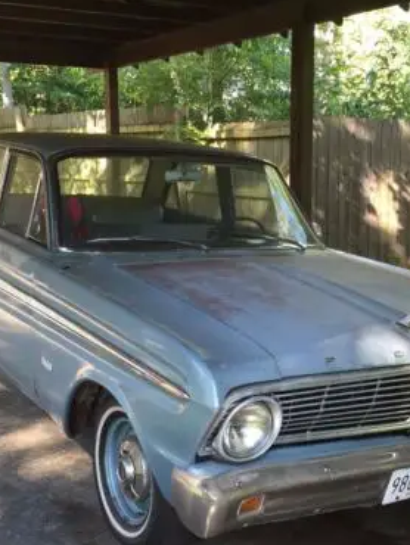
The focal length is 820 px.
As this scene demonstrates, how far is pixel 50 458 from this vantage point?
4.74 meters

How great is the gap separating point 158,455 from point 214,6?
20.1 feet

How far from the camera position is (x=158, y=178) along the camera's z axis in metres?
5.05

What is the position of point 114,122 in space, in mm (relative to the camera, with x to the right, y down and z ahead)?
(-1277, -2111, 11790)

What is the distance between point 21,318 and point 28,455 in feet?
2.80

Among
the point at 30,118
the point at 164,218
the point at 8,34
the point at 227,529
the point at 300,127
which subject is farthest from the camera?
the point at 30,118

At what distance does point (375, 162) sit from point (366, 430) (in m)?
8.21

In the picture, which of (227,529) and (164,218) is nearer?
(227,529)

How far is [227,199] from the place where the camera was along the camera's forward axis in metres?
5.20

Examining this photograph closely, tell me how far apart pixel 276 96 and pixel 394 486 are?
16.4 metres

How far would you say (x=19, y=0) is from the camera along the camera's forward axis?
8.27 metres

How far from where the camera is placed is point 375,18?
23339mm

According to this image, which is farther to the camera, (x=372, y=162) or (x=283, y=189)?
(x=372, y=162)

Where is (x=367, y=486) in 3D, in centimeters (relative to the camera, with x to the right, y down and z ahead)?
(64, 84, 316)

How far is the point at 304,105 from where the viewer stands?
7.67 metres

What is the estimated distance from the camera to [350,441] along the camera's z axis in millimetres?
3272

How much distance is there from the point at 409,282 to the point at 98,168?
199 cm

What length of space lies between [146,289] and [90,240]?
33.7 inches

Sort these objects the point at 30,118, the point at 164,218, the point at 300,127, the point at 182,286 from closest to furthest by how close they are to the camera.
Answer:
the point at 182,286 → the point at 164,218 → the point at 300,127 → the point at 30,118

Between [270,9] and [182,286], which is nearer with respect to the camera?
[182,286]

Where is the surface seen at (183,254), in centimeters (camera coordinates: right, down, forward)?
(-12, -10, 461)

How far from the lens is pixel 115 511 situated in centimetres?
379

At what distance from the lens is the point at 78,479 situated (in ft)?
14.7
